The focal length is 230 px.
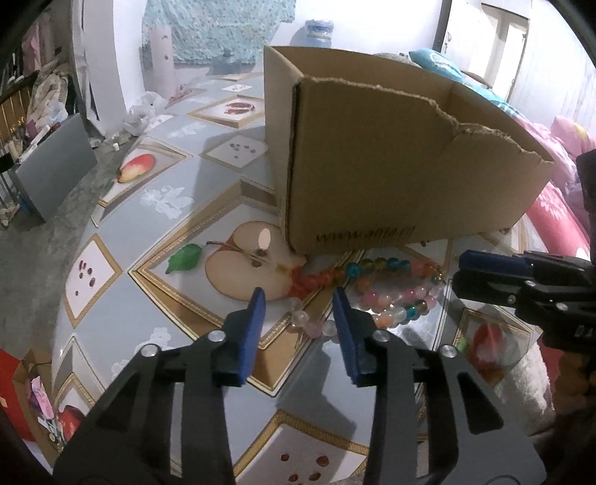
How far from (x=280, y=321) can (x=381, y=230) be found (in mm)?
90

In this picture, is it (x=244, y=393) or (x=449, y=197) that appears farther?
(x=449, y=197)

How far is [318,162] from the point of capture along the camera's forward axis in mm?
101

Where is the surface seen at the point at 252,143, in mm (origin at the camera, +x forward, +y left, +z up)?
(254, 56, 113)

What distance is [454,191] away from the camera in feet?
0.43

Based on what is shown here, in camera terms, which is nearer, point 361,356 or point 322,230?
point 361,356

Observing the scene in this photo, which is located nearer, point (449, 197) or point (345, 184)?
point (345, 184)

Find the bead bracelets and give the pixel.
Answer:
[376,287]

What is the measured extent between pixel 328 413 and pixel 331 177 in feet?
0.42

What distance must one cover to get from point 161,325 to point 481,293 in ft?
0.63

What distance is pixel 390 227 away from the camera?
0.15 m

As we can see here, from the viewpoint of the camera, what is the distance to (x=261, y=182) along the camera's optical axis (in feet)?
0.69

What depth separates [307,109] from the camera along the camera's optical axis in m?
0.08

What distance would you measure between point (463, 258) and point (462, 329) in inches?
2.17

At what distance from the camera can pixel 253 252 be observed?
0.530ft

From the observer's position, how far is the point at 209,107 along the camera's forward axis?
1.083 ft

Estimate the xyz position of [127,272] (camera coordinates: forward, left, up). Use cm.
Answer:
(13.8, 13.1, -2.6)

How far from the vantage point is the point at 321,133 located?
0.294 feet
